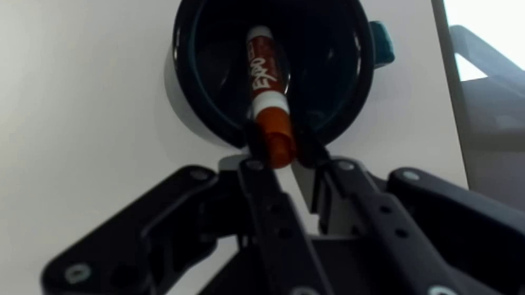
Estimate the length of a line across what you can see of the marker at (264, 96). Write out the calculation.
True size ≈ 1.5 cm
Edges: (252, 99), (284, 94)
Apparent size = √((284 - 252)² + (99 - 94)²) = 32 px
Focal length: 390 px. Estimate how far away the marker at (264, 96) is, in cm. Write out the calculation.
Depth = focal length · true size / apparent size = 390 · 1.5 / 32 = 18.3 cm
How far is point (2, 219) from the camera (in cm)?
23.8
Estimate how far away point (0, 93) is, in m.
0.245
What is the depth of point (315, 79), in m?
0.213
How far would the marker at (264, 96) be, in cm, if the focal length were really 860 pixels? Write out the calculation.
Depth = focal length · true size / apparent size = 860 · 1.5 / 32 = 40.3 cm
